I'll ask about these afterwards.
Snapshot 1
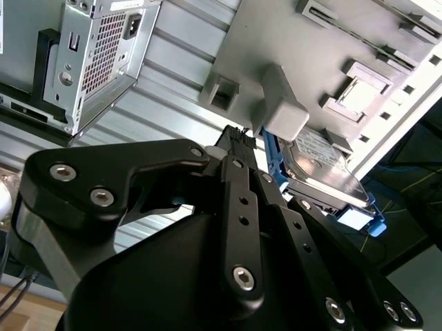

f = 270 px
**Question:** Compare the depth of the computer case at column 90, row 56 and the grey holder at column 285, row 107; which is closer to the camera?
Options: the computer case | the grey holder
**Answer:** the computer case

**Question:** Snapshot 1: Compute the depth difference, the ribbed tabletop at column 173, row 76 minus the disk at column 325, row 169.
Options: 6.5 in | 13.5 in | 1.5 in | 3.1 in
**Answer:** 3.1 in

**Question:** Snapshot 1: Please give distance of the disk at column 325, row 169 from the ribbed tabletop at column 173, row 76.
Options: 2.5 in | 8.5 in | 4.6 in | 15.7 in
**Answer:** 8.5 in

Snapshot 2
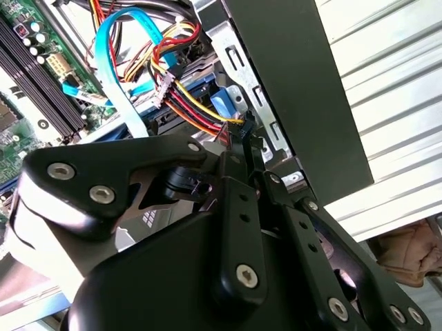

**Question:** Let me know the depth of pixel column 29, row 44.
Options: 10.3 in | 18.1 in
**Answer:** 10.3 in

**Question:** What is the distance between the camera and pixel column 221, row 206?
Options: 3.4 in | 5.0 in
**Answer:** 3.4 in

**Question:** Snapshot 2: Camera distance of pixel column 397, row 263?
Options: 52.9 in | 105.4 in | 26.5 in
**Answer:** 26.5 in

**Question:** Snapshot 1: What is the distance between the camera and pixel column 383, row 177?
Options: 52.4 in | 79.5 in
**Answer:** 52.4 in

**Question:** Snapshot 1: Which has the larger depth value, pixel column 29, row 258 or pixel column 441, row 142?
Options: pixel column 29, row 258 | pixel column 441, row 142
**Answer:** pixel column 441, row 142

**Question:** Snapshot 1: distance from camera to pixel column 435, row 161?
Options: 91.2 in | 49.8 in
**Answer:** 49.8 in

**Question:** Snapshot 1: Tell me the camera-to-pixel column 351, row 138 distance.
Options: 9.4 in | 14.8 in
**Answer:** 14.8 in

